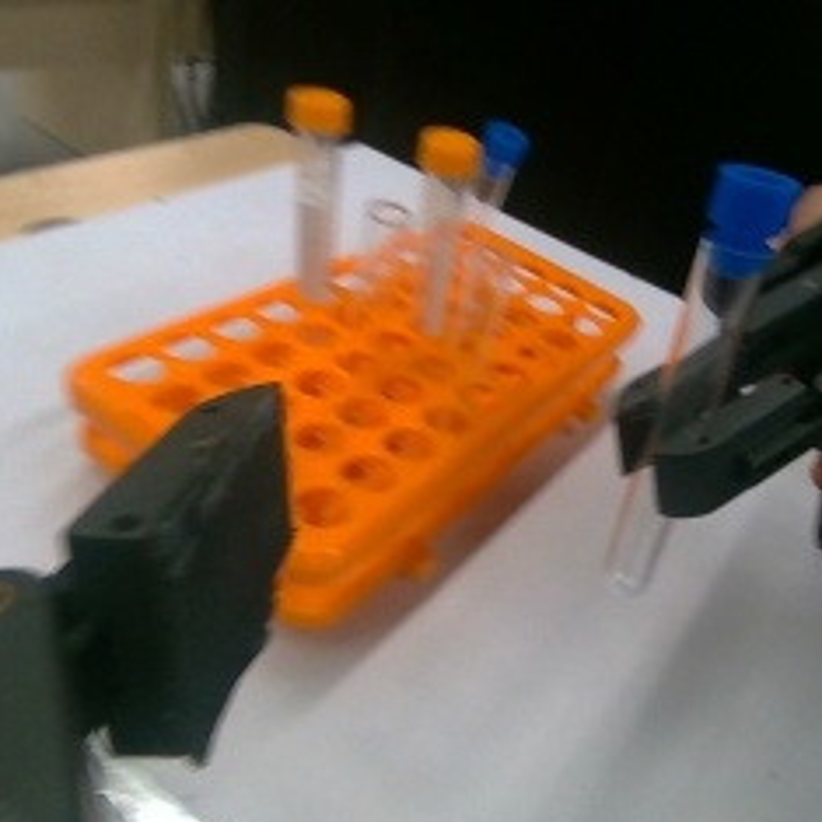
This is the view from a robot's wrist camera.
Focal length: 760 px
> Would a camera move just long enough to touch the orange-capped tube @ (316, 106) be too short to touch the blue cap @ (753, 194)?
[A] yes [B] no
[B]
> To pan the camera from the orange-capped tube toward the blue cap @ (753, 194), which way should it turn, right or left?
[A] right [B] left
[A]
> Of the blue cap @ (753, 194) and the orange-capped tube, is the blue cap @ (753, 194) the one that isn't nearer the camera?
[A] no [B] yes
[A]
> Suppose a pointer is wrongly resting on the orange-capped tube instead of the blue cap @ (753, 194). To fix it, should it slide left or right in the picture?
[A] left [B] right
[B]
